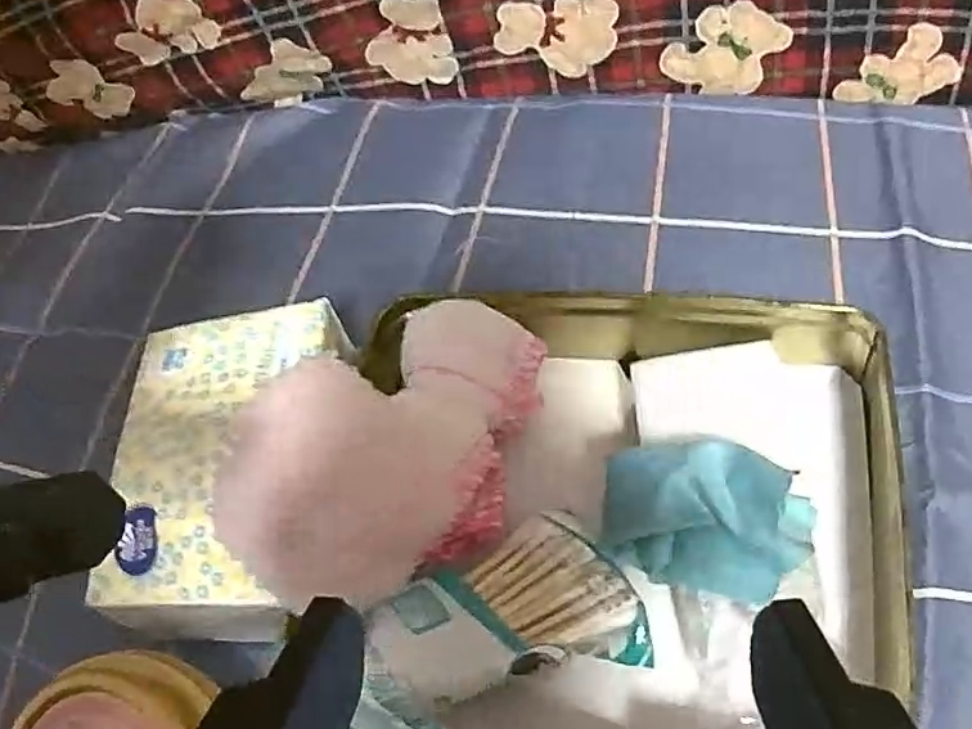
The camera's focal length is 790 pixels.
Placing a thin print of this photo face down on a lightbox and looking down through the paper, which side would the gold metal tin near (889, 499) appear on: right or left?
=> left
Which half of the photo, left or right, would you crop off to get rid of the pink label near (108, 725)?
=> left
Hit the teal cloth near (703, 520) from its right side, as seen in the image: would it move toward the picture's middle?
=> yes
After turning this image a quarter turn clockwise, is the cotton swab pack near (544, 590) below or above the pink label near (108, 725)?
=> below
If you swept your gaze across the photo from one side edge to the other, which edge, right or left, should you start from to reach the yellow-patterned tissue pack near (184, 449) as early as possible?
=> left
In standard image coordinates, where y grows downward, which of the pink label near (108, 725) or the cotton swab pack near (544, 590) has the larger y value?
=> the pink label
